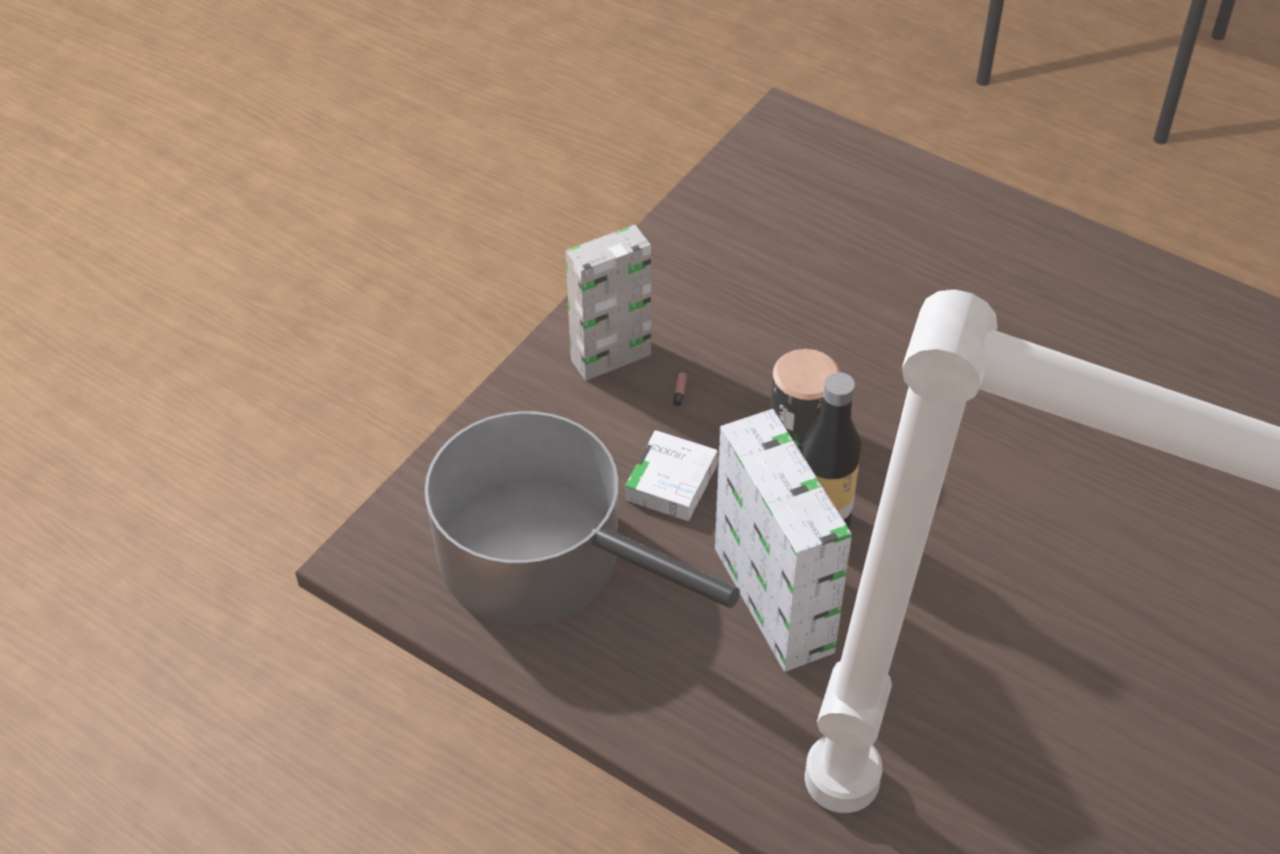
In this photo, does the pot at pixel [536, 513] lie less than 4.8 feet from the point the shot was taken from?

No.

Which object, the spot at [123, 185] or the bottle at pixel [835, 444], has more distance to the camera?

That would be the spot at [123, 185].

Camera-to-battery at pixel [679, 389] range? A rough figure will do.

7 feet, roughly.

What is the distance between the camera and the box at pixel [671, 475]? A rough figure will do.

The camera is 6 feet from the box at pixel [671, 475].

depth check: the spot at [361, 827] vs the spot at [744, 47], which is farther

The spot at [744, 47] is the farther one.

